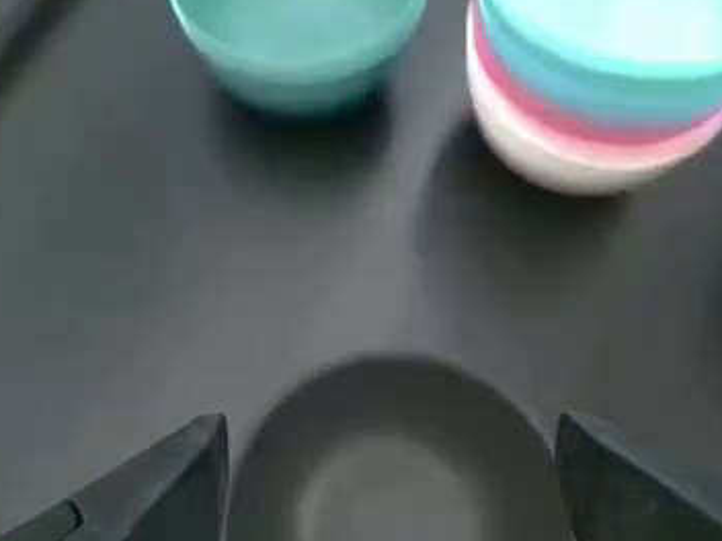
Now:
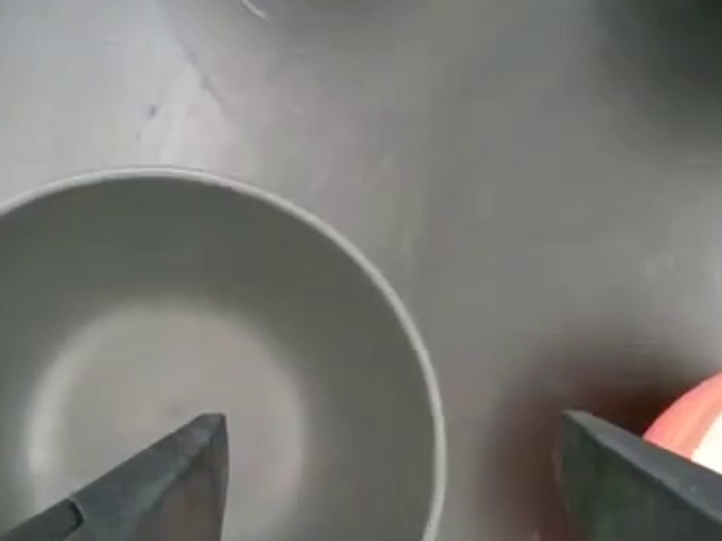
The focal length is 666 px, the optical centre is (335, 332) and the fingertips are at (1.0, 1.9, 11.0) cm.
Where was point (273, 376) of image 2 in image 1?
[453, 488]
